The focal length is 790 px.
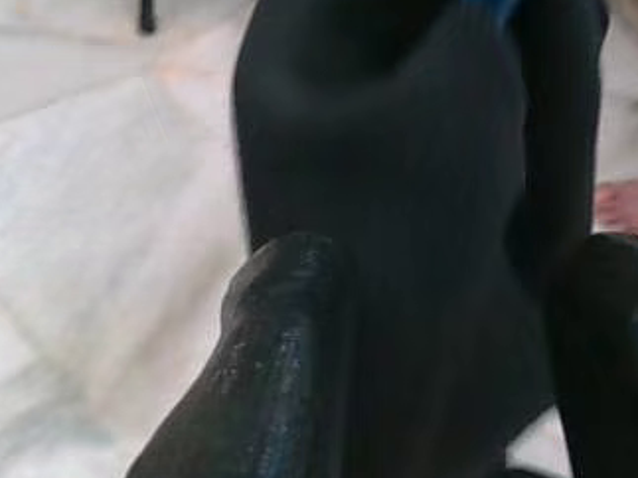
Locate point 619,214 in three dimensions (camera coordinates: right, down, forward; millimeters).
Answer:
(354, -29, 906)

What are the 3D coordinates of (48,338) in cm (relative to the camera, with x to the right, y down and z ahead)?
(-27.8, 10.4, 84.7)

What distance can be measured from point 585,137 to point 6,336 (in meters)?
0.832

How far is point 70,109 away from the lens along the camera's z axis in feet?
3.263

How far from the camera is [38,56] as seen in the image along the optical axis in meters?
1.037

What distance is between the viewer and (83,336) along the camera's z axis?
0.849 metres

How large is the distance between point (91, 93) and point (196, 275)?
28.9cm

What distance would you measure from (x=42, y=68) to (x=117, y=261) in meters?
0.301

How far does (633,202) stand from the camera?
90.8 centimetres

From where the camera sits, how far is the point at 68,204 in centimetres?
92.8

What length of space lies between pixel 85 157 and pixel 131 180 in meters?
0.065

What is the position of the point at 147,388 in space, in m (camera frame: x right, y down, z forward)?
(-0.172, 0.152, 0.821)

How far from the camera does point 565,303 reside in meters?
0.086

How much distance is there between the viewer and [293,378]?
0.219 ft

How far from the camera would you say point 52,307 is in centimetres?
86.4

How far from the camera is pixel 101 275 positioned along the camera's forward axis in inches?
34.80

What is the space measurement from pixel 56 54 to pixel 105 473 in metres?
0.542
